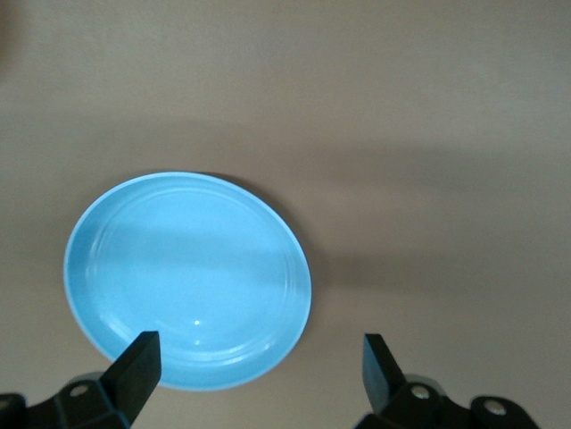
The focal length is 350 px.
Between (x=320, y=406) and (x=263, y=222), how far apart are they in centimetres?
20.3

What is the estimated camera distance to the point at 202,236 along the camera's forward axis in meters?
0.284

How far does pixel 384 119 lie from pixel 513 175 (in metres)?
0.114

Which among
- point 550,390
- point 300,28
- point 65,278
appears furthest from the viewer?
point 550,390

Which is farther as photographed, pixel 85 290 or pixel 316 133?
pixel 85 290

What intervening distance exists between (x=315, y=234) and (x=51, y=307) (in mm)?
249

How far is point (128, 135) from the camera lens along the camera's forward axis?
263 millimetres

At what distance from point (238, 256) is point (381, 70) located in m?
0.181

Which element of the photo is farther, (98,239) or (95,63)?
(98,239)

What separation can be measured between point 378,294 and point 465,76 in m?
0.186

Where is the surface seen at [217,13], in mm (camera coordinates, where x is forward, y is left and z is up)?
(237, 49, 140)

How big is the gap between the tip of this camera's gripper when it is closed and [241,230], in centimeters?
13.0

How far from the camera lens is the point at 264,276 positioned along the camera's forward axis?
0.293 meters

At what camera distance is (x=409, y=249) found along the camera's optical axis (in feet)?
0.954

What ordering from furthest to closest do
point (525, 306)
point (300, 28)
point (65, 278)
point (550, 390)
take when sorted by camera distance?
point (550, 390), point (525, 306), point (65, 278), point (300, 28)

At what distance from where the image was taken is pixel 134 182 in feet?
0.813

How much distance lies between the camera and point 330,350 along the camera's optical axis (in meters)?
0.323

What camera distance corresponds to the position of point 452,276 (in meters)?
0.298

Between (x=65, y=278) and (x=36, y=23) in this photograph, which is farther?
(x=65, y=278)

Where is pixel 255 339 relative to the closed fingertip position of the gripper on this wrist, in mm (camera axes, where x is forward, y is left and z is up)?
(144, 18, -50)

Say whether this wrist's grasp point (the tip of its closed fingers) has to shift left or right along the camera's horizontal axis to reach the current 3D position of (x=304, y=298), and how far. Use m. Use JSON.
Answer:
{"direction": "right", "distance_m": 0.025}

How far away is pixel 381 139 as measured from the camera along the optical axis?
0.263m

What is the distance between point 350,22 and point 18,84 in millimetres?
245

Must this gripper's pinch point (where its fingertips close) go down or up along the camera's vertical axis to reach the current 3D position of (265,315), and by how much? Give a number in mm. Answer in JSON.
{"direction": "down", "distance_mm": 27}

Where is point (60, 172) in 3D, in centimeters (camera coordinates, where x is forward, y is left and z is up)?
(27.2, 18.1, 3.4)

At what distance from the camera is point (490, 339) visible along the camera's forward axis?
318 mm

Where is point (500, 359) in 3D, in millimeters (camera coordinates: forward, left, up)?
(325, -202, -137)
